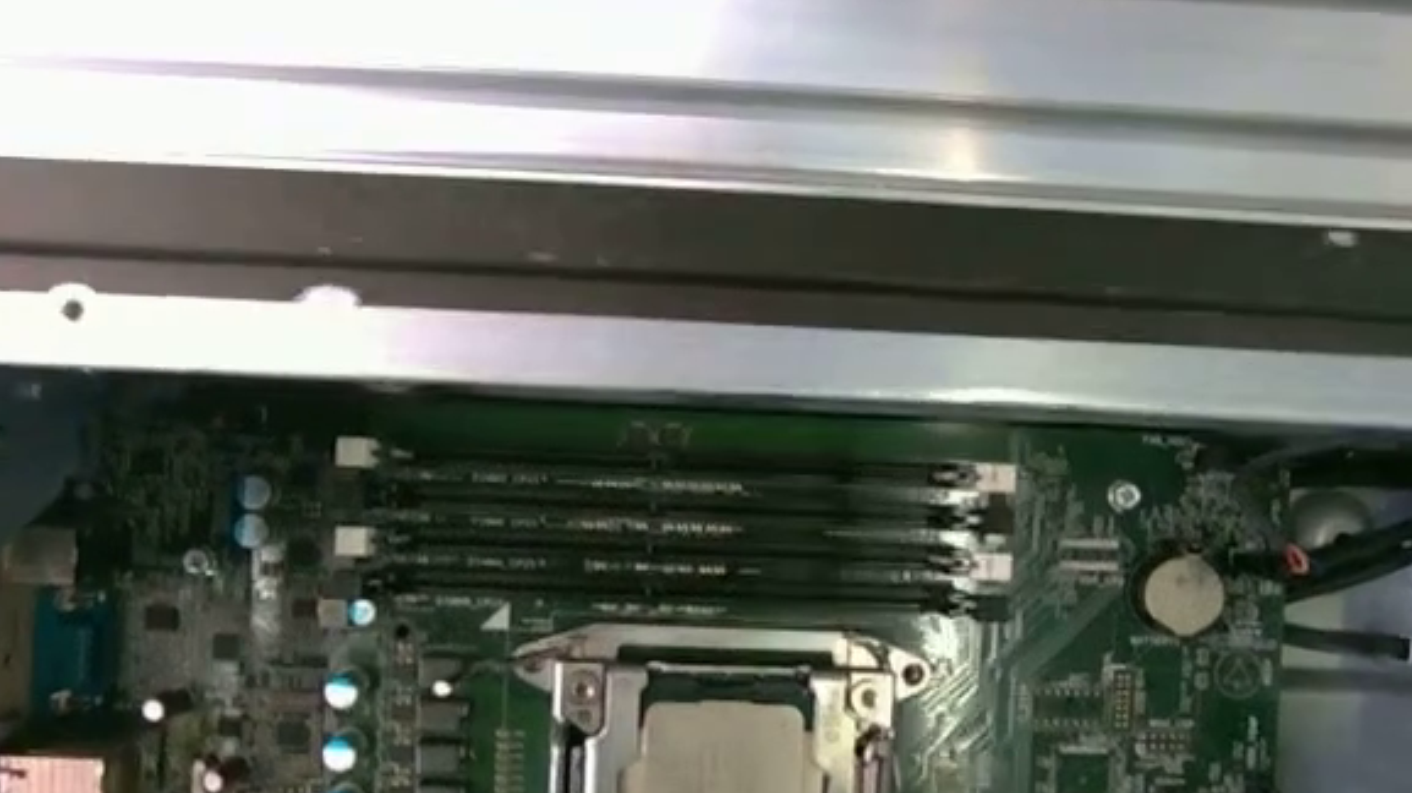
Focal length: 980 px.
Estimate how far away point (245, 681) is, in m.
0.235
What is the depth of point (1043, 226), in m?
0.089
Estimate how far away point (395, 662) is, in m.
0.236
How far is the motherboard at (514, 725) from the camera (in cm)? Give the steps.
True size: about 30.5 cm
Endpoints: (15, 725), (1273, 725)
Apparent size = 1273 - 15 = 1258 px
Depth = focal length * true size / apparent size = 980 * 30.5 / 1258 = 23.8 cm
